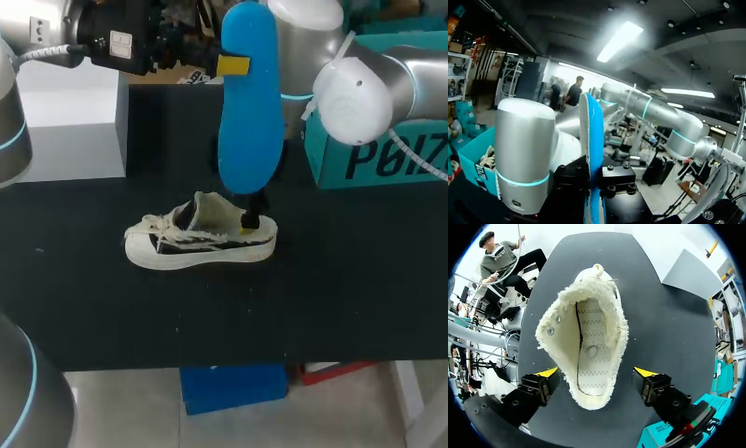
The camera's distance to the surface at (529, 91) comes out to 5.1 ft.
The estimated depth of the surface at (604, 65) from the camera is 15.3 ft.
The distance between the lens and the surface at (630, 63) is 11.5 ft.
The depth of the surface at (579, 71) is 15.4 ft.
Seen from the camera, the surface at (506, 172) lies at a depth of 0.3 ft.
Seen from the camera, the surface at (534, 134) lies at a depth of 0.4 ft.
The surface at (504, 120) is at a depth of 0.3 ft.
